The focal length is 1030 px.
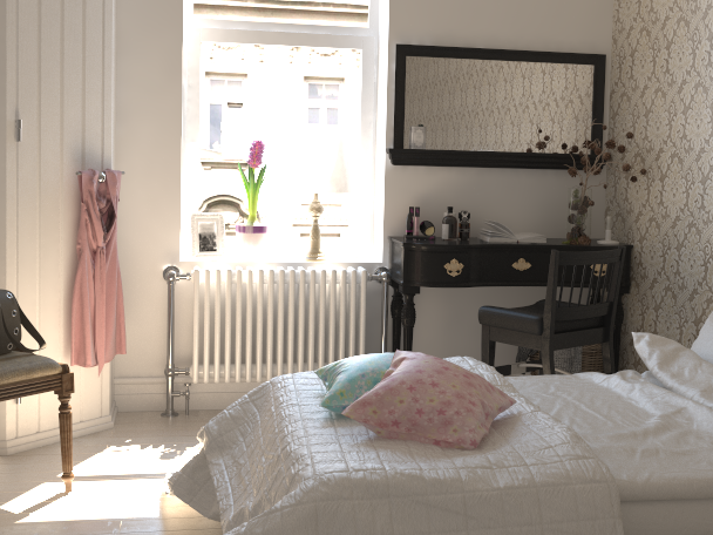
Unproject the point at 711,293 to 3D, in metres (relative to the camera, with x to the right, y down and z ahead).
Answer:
(1.41, 0.11, 4.07)

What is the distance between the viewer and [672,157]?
4394 mm

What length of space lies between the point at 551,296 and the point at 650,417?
114cm

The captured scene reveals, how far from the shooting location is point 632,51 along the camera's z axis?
4793mm

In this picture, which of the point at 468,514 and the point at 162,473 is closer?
the point at 468,514

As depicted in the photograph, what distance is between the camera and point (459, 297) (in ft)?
16.6

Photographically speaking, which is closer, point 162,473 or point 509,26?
point 162,473

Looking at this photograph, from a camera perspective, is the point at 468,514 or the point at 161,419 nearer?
the point at 468,514

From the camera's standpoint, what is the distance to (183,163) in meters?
5.03

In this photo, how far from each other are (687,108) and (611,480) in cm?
241

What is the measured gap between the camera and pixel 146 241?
4778 millimetres

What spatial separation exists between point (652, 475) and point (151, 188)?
298 centimetres

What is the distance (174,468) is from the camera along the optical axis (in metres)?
3.99

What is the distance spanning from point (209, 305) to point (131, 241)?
0.47 meters

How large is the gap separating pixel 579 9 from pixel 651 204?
42.4 inches

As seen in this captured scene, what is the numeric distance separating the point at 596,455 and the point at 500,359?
2735 mm

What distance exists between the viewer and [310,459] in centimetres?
242

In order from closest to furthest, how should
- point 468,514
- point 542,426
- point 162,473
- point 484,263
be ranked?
point 468,514
point 542,426
point 162,473
point 484,263

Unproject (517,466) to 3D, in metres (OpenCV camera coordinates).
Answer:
(0.36, 0.45, 2.34)

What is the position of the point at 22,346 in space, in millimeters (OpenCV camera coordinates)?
(-1145, 270, 3626)

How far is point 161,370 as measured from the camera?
4855 millimetres

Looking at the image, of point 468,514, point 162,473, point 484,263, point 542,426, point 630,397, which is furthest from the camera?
point 484,263

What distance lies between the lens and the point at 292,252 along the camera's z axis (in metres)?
5.16
